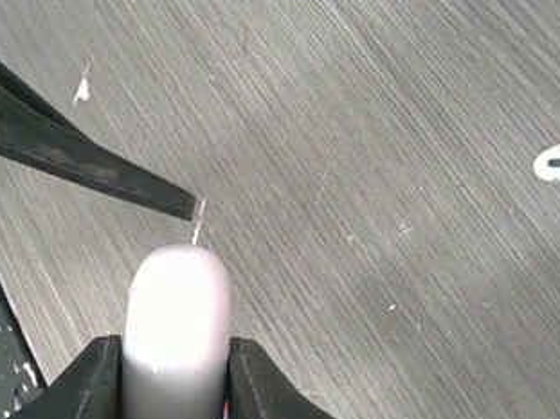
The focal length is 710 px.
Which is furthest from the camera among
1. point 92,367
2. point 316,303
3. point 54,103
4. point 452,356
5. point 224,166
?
point 54,103

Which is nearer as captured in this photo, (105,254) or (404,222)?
(404,222)

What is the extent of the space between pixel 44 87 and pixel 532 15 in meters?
0.242

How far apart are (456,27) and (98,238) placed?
0.193m

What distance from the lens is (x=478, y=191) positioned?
299 millimetres

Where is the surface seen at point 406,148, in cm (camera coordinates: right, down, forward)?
(5.2, -2.5, 31.1)

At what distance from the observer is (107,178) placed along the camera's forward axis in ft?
0.450

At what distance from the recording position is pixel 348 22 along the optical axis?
0.328m

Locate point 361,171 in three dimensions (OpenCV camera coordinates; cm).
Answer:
(3.4, -1.6, 31.6)

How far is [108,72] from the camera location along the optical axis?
36.8 centimetres

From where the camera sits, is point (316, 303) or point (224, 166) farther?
point (224, 166)

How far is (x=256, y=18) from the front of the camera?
0.344 meters

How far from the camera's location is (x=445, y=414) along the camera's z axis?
0.949 ft

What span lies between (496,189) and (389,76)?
66 millimetres

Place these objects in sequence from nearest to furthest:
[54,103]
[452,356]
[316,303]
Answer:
1. [452,356]
2. [316,303]
3. [54,103]

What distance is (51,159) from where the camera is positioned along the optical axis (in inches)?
5.13

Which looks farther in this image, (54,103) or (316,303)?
(54,103)

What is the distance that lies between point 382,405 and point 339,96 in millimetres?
136

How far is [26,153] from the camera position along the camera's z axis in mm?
128

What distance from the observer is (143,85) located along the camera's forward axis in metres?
0.360

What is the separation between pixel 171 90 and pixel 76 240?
9.1 centimetres

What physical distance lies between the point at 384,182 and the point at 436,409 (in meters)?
0.096

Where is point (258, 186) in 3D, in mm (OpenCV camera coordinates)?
(-11, -10, 331)
